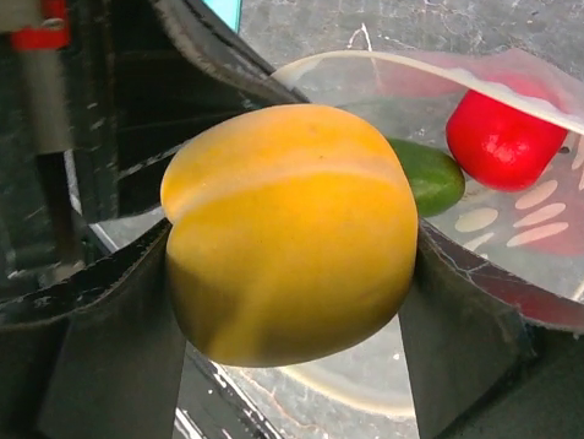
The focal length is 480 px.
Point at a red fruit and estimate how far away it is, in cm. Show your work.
Position in the image: (503, 141)
Endpoints: (446, 124), (548, 166)
Apparent span = sqrt((548 - 446)**2 + (166 - 124)**2) = 110 px
Actual span ~ 6.9 cm
Depth = focal length * actual span / apparent span = 480 * 6.9 / 110 = 30.1 cm
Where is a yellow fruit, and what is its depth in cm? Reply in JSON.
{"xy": [289, 229], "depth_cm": 10.1}
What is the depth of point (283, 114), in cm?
11.3
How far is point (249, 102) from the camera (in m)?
0.148
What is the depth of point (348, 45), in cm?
43.5
